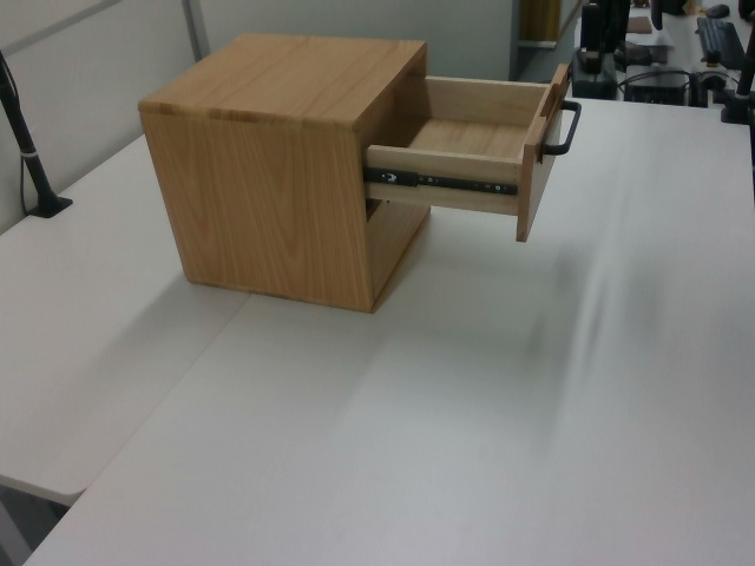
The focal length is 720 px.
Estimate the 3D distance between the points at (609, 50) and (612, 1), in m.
0.107
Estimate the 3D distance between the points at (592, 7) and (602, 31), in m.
0.048
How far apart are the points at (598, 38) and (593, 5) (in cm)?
4.4
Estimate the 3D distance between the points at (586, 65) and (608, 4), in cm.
8.6
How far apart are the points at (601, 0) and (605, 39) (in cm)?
11.6
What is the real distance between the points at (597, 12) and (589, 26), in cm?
2.1
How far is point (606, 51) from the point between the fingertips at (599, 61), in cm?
4.1
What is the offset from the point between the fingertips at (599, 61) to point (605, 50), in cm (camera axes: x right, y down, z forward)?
1.7, -2.6, 2.6
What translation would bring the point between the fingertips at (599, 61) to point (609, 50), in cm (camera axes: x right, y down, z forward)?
2.2, -2.6, 2.4
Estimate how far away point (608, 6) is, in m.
1.018
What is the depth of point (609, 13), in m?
1.017
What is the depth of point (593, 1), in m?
1.008
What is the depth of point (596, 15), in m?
0.986
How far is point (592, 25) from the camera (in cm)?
99.4
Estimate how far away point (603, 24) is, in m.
1.034
